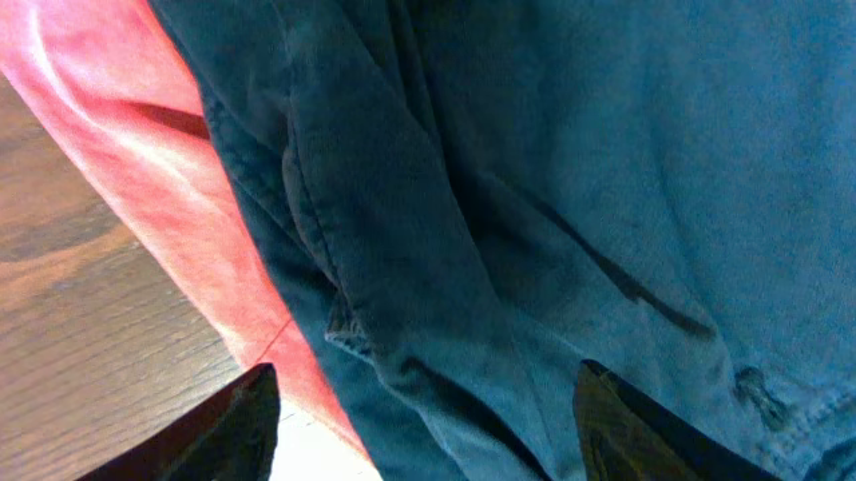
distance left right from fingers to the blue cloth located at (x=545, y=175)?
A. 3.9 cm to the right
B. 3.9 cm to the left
A

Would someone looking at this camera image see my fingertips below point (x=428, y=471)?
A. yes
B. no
B

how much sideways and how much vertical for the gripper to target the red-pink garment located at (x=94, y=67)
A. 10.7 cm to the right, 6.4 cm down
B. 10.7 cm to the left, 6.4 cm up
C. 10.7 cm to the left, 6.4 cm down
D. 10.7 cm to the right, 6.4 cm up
B

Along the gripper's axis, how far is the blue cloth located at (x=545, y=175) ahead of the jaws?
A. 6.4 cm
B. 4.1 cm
A

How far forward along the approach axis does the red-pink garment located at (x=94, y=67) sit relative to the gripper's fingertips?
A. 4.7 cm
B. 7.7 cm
B

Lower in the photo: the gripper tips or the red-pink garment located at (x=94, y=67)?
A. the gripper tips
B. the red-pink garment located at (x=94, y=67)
A

